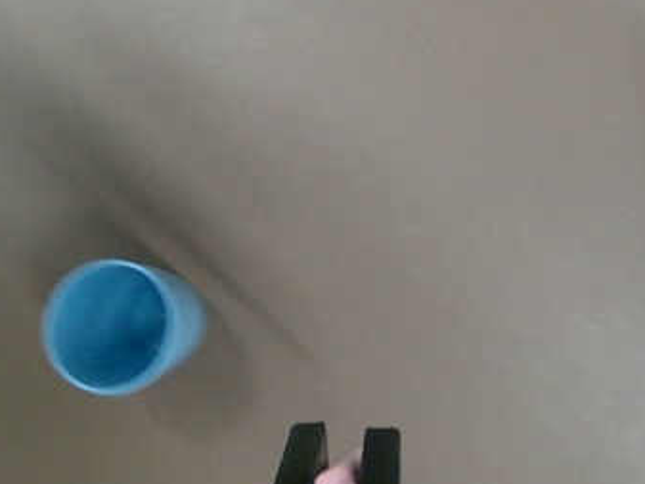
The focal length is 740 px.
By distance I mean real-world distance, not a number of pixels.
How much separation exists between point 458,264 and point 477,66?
0.484 ft

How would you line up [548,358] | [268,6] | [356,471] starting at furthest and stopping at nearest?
[268,6]
[548,358]
[356,471]

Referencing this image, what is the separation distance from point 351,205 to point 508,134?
0.13 metres

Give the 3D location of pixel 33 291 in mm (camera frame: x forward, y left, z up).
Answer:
(571, 212, -36)

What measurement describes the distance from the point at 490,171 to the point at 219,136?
0.664ft

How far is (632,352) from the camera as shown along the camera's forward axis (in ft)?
1.67

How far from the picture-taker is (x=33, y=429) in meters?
0.57

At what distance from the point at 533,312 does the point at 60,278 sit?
1.136 ft

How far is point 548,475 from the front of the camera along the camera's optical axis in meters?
0.51

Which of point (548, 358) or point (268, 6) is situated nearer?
point (548, 358)

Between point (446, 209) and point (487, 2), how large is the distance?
0.16 metres

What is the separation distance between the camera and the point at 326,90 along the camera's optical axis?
1.797 feet

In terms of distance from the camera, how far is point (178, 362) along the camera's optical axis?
20.34 inches

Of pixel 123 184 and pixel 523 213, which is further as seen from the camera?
pixel 123 184

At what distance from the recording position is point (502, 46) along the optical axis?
1.742ft

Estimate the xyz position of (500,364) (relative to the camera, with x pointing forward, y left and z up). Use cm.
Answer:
(52.1, -12.7, -8.6)

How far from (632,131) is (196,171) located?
0.32 m

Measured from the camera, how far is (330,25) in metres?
0.55

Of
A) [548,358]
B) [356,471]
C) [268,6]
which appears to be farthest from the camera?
[268,6]

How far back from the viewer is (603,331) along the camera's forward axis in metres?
0.51

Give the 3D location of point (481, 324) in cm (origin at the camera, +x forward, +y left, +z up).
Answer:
(52.5, -11.4, -5.8)

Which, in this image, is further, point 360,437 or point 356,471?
point 360,437

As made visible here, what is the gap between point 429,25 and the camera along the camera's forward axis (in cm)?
53.9
